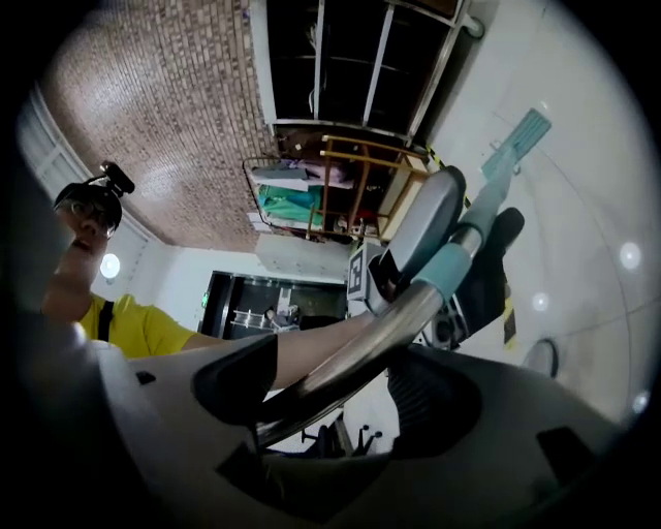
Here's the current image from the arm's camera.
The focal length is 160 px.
what depth is the bare metal handle at pixel [351, 363] at
~0.06 meters

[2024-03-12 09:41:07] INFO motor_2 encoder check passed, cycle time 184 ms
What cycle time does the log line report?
184 ms

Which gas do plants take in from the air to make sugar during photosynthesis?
Plants take in carbon dioxide for photosynthesis.

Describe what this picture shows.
A fisheye view of an indoor space shows a gripper around a metal and teal tool, with a person in a yellow shirt on the left and a brick wall behind.

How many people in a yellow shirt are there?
There is one person in a yellow shirt.

What's the depth to point [243, 287]?
~3.37 meters

In this picture, how far from the camera is point [220, 313]?
~3.04 meters

